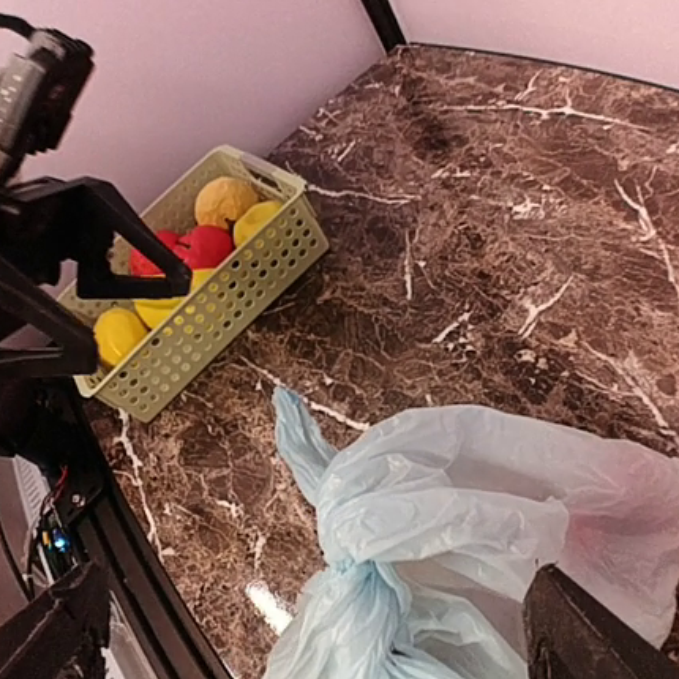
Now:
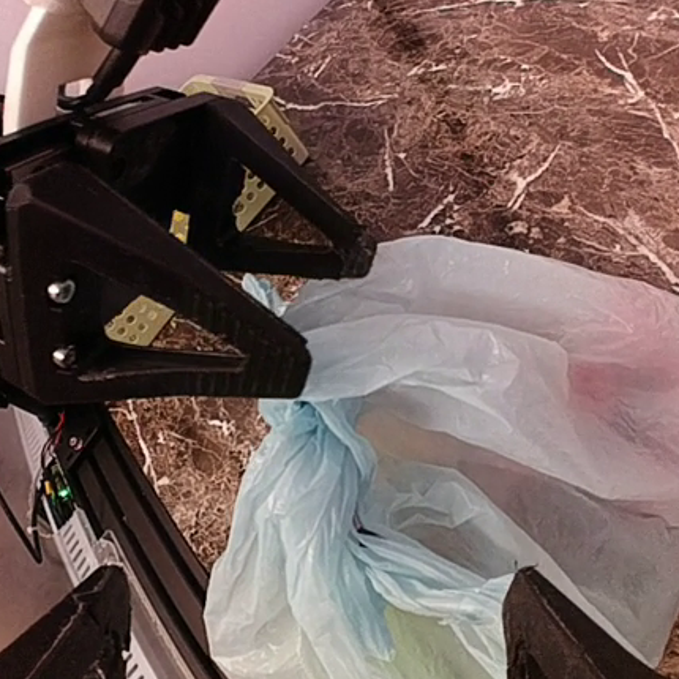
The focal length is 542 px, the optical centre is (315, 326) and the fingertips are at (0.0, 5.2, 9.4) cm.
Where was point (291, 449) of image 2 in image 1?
[353, 593]
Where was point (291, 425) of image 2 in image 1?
[354, 574]
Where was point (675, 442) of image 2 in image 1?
[645, 583]
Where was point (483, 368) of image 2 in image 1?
[512, 541]
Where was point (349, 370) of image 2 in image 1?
[409, 539]
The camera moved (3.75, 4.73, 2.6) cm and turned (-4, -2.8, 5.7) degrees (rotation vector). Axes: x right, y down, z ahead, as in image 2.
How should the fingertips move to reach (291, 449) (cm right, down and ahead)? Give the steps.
Match in image 1: (353, 593)
Lens distortion: large, but it mostly cancels out here
With the camera's turn undone = (353, 593) rotated by (4, 2.8, -5.7) degrees = (402, 543)
Disparity in x = 402 - 291 = 111 px
Pixels from centre = 402 - 315 = 87 px
Depth = (focal length * move right - pixels from centre * move ahead) / disparity = (542 * 3.75 - 87 * 2.6) / 111 = (2032.5 - 226.2) / 111 = 1806.3 / 111 = 16.3 cm
Right of the camera = (x - centre x) * depth / focal length = (291 - 315) * 16.3 / 542 = -0.7 cm
Down from the camera = (y - centre y) * depth / focal length = (449 - 326) * 16.3 / 542 = 3.7 cm
Offset = (right, down, depth) - fingertips = (-0.7, 3.7, 16.3) - (0.0, 5.2, 9.4) = (-0.7, -1.5, 6.9) cm
Between the fingers? no
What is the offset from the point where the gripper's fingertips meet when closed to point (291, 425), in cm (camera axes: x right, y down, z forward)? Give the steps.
Match in image 1: (354, 574)
Lens distortion: large, but it mostly cancels out here
With the camera's turn undone = (354, 574) rotated by (4, 2.8, -5.7) degrees = (401, 525)
Disparity in x = 401 - 291 = 110 px
Pixels from centre = 401 - 315 = 86 px
Depth = (focal length * move right - pixels from centre * move ahead) / disparity = (542 * 3.75 - 86 * 2.6) / 110 = (2032.5 - 223.6) / 110 = 1808.9 / 110 = 16.4 cm
Right of the camera = (x - centre x) * depth / focal length = (291 - 315) * 16.4 / 542 = -0.7 cm
Down from the camera = (y - centre y) * depth / focal length = (425 - 326) * 16.4 / 542 = 3.0 cm
Offset = (right, down, depth) - fingertips = (-0.7, 3.0, 16.4) - (0.0, 5.2, 9.4) = (-0.7, -2.2, 7.0) cm
Between the fingers? no
